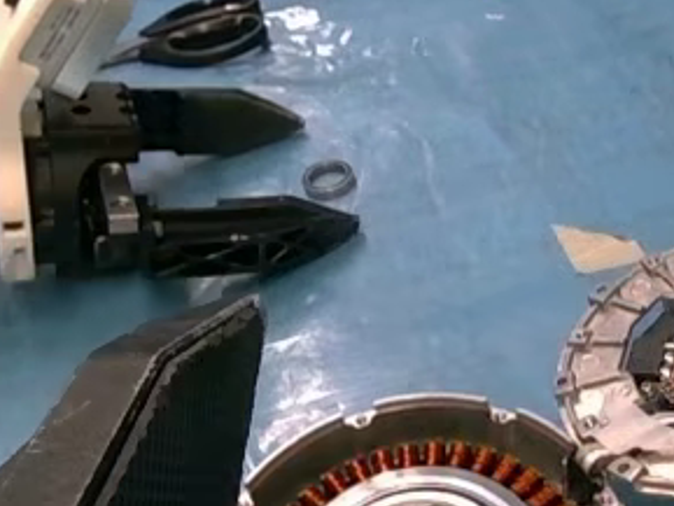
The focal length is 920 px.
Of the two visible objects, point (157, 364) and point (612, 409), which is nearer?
point (157, 364)

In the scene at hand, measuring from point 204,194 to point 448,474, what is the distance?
0.19 m

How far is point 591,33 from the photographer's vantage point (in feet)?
1.36

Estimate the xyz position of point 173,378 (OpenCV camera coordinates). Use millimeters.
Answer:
(-13, 11, 80)

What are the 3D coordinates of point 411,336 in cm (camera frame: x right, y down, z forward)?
(2.4, 2.7, 29.1)

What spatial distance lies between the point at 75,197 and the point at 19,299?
0.195ft

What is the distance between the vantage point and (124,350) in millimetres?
85

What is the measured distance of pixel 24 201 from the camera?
298mm

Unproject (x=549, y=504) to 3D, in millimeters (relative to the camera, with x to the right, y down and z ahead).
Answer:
(48, 57, 206)

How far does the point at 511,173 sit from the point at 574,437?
0.503ft

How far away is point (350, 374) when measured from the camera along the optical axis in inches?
11.19

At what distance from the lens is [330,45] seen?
17.71 inches

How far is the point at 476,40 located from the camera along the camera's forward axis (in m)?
0.43

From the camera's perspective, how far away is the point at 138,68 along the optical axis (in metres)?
0.46

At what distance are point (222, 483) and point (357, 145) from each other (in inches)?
11.64

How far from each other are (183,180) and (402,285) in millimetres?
117

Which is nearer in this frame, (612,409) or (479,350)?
(612,409)

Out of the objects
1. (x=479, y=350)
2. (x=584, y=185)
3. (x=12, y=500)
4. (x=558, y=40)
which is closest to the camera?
(x=12, y=500)

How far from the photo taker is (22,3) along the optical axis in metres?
0.29

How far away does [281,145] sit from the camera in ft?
1.28

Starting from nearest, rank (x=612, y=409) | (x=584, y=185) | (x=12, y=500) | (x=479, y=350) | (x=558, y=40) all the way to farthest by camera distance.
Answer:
(x=12, y=500), (x=612, y=409), (x=479, y=350), (x=584, y=185), (x=558, y=40)

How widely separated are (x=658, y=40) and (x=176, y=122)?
0.699ft
